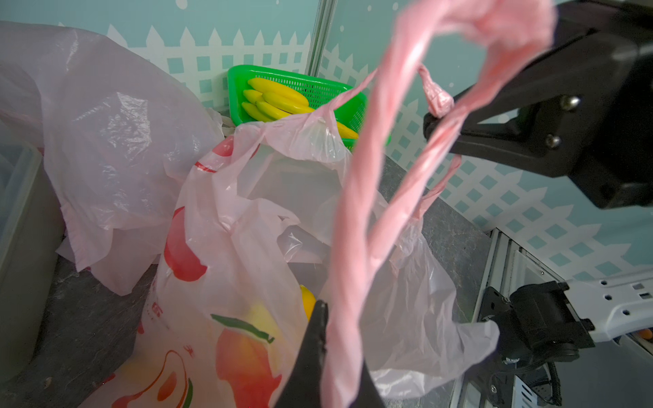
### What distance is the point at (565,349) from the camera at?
12.1 inches.

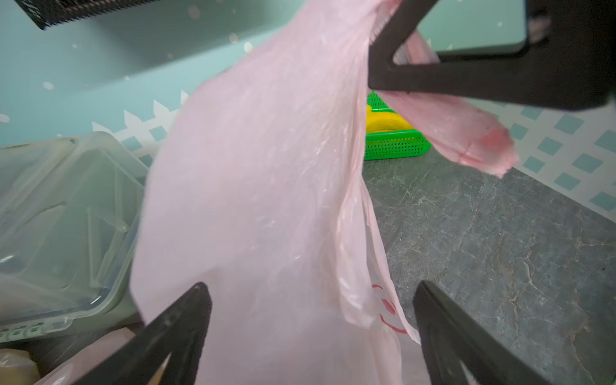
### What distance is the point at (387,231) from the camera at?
15.9 inches.

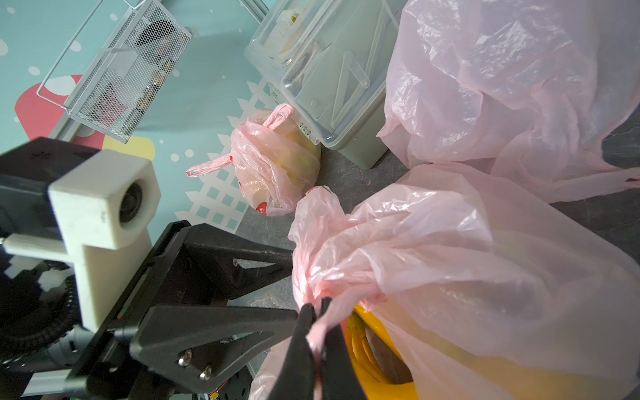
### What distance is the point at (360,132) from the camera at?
13.6 inches.

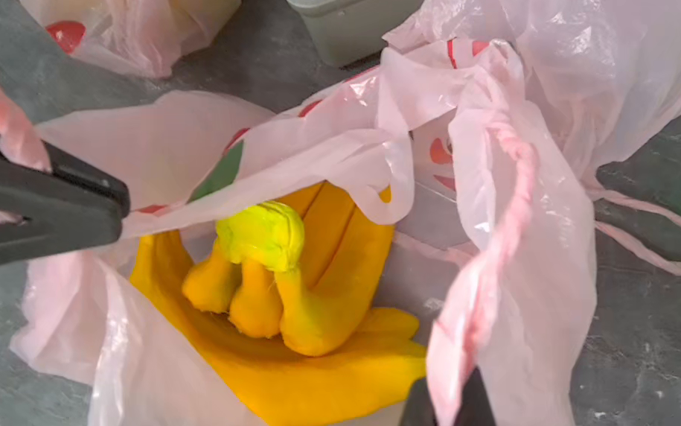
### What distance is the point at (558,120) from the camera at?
12.6 inches.

